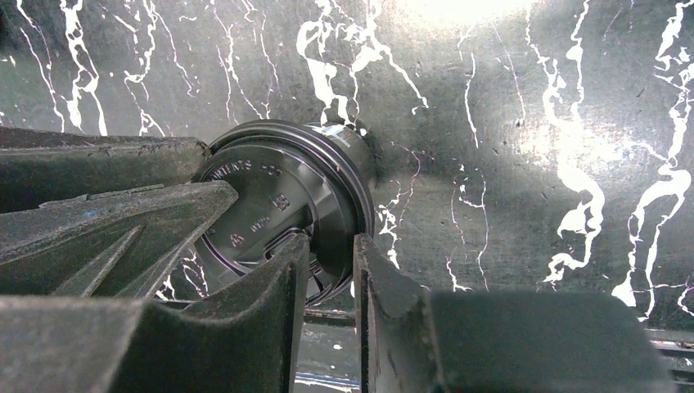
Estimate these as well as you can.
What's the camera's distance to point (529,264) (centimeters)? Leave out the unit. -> 23.5
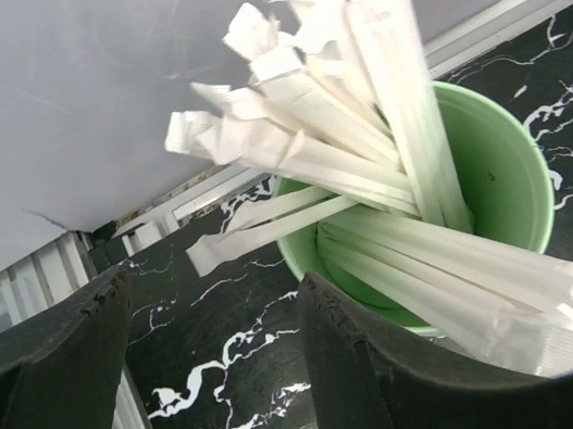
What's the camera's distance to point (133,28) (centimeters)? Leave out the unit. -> 20.9
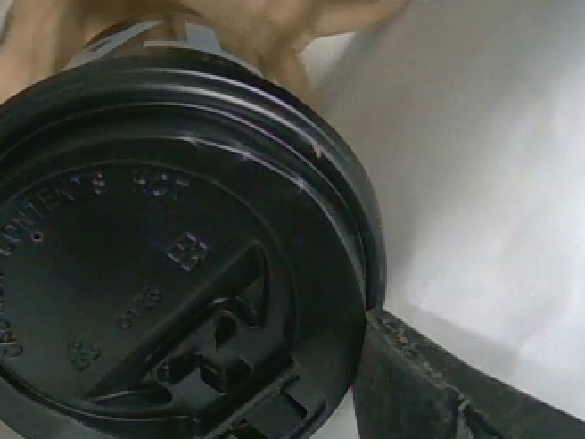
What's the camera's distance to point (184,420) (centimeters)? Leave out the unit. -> 15.1
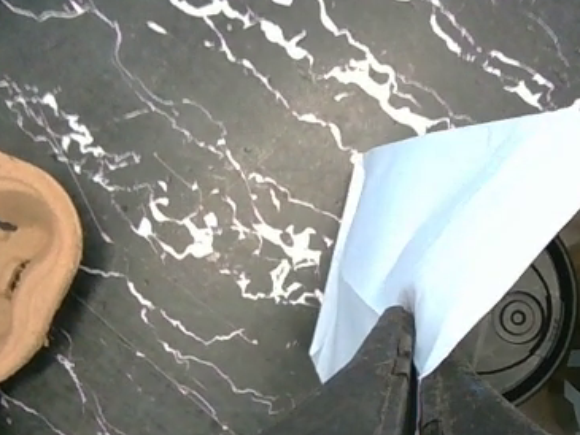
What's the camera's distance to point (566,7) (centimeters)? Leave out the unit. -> 40.2
